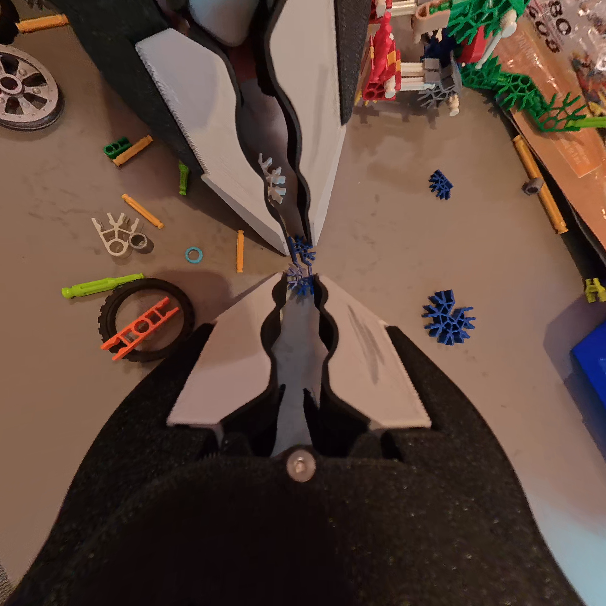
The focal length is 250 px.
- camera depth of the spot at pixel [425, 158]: 7.5 inches
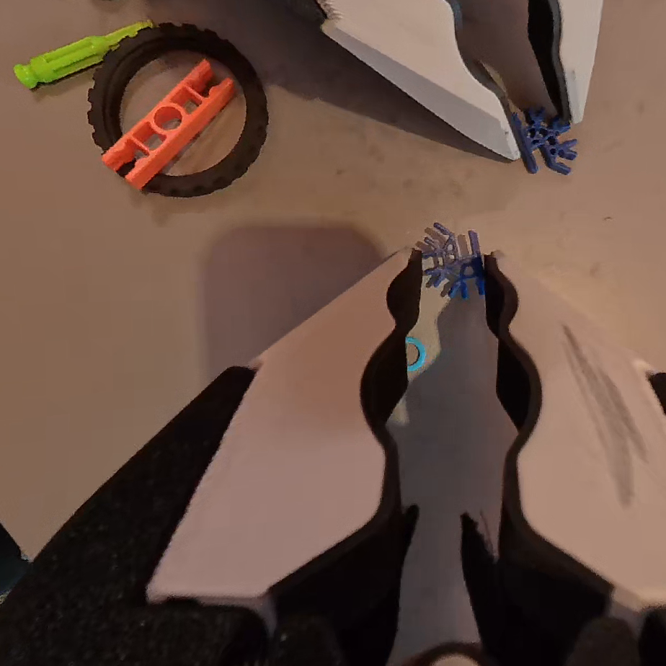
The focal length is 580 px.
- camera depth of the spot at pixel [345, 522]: 2.8 inches
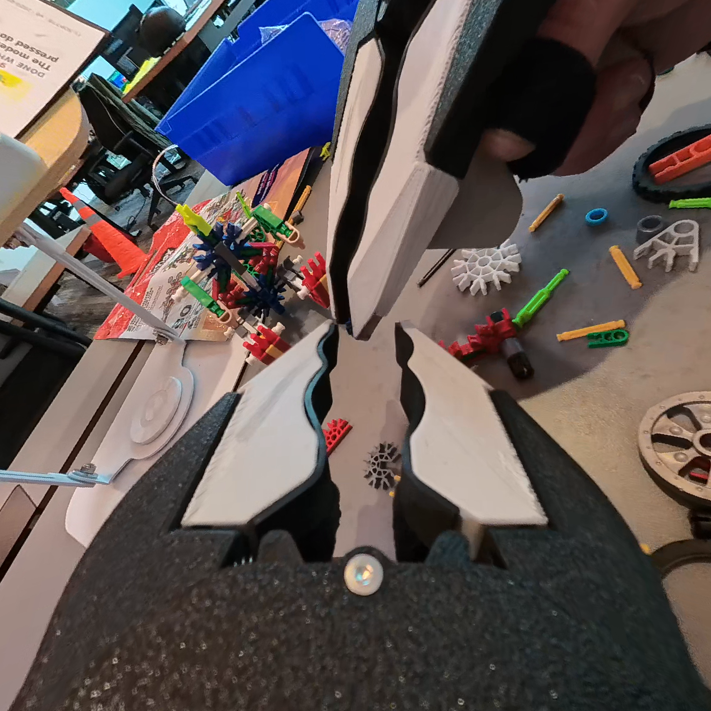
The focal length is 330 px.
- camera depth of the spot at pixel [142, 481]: 2.8 inches
